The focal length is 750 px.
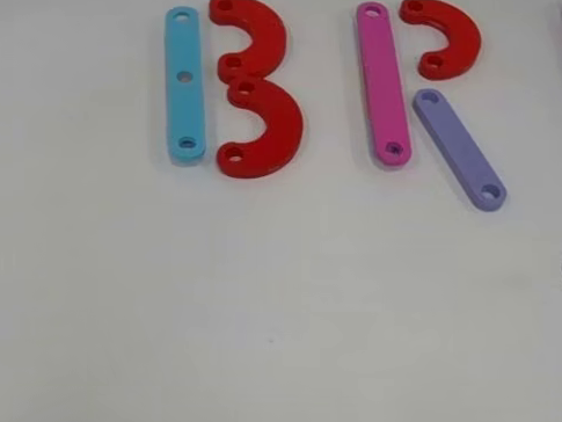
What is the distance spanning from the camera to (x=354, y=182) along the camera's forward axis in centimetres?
41.0

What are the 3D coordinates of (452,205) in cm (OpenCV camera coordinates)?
(9.0, -0.2, 40.6)

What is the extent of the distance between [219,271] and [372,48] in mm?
174

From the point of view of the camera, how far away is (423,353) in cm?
35.3

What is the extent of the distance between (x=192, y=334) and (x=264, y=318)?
3.5 centimetres

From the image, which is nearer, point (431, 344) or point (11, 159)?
point (431, 344)

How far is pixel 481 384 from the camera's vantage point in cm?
34.6

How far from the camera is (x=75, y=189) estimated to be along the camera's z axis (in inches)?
15.37

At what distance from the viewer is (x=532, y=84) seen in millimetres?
466

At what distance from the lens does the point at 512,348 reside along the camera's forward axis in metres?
0.359

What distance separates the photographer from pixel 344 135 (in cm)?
42.9

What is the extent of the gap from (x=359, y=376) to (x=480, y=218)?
0.381 feet

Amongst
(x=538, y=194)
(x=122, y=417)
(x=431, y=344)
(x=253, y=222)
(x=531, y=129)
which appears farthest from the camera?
(x=531, y=129)

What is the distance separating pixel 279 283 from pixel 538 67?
0.736ft

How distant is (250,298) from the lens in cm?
36.2

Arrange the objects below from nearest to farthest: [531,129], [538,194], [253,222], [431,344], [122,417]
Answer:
[122,417]
[431,344]
[253,222]
[538,194]
[531,129]

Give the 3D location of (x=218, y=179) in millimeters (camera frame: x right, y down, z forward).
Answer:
(-34, -17, 403)

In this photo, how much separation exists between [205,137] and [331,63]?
102 millimetres

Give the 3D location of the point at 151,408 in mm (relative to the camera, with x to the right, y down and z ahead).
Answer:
(-58, 88, 323)

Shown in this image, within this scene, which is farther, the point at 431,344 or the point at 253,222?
the point at 253,222

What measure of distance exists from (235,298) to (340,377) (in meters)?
0.063

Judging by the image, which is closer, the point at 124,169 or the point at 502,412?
the point at 502,412

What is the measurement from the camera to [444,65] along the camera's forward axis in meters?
0.459
